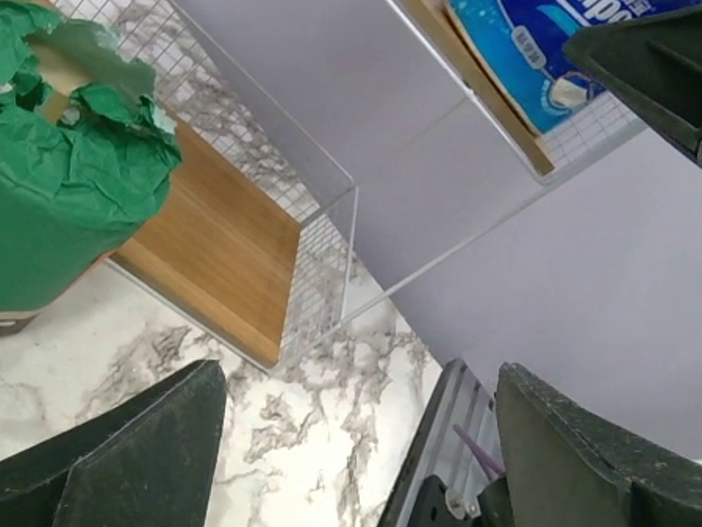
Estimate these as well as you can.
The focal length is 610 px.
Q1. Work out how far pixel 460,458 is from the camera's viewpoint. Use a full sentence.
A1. The camera is separated from pixel 460,458 by 61.3 cm.

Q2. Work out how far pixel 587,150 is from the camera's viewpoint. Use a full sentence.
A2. The camera is separated from pixel 587,150 by 36.2 cm.

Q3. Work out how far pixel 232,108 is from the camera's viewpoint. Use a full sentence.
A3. The camera is separated from pixel 232,108 by 66.0 cm.

